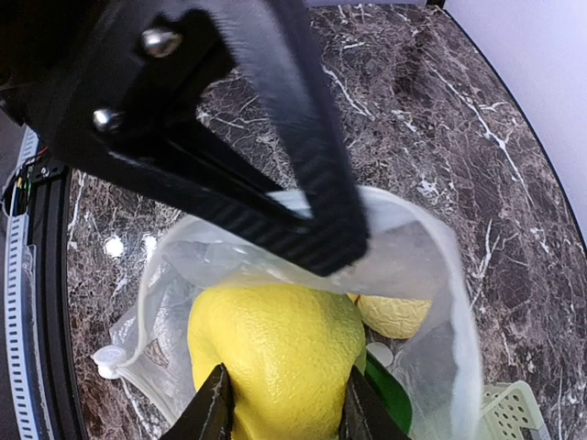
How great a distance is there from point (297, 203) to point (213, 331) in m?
0.05

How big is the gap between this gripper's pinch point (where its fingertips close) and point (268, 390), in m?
0.02

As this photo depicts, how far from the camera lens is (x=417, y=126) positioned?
0.38 metres

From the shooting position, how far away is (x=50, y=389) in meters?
0.27

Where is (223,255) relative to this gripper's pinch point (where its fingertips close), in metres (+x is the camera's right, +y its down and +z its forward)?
(-0.019, -0.041, 0.000)

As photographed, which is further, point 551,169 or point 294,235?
point 551,169

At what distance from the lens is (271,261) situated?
91 millimetres

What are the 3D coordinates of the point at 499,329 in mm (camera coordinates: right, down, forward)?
(248, 126, 291)

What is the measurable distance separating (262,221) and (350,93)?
0.39m

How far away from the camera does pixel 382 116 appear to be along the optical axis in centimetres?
39.1

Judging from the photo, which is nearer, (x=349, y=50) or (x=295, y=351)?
(x=295, y=351)

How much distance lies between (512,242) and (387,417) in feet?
1.22

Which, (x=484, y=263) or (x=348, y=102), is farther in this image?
(x=348, y=102)

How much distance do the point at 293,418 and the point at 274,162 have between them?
0.32 metres

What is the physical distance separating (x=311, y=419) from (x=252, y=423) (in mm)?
17

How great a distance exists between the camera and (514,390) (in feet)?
0.66

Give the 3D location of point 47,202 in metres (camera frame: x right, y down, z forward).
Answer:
(-0.339, -0.026, 0.359)

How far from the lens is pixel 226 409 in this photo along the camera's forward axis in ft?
0.27

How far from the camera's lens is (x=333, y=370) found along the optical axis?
0.08 metres

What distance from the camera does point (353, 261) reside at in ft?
0.24

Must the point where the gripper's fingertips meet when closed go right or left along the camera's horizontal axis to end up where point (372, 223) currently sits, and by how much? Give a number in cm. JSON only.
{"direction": "right", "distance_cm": 2.0}

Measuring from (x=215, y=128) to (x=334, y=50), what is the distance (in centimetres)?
22.7

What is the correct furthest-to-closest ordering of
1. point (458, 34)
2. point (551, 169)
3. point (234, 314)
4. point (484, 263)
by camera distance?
point (458, 34) > point (551, 169) > point (484, 263) > point (234, 314)

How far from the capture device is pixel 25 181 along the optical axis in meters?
0.37

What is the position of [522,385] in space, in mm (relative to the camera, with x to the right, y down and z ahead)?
(209, 145, 196)

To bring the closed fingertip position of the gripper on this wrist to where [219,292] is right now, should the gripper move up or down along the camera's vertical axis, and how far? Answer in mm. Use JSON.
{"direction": "up", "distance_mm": 29}

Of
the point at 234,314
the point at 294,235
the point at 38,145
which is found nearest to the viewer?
the point at 294,235
